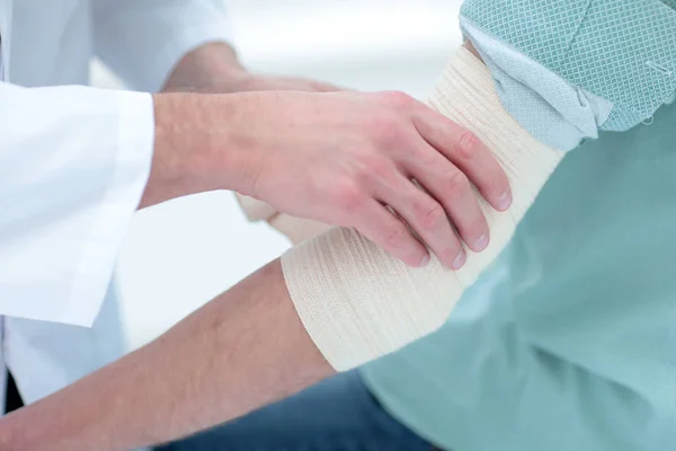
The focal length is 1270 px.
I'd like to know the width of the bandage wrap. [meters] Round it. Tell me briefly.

It's about 0.09 m across.

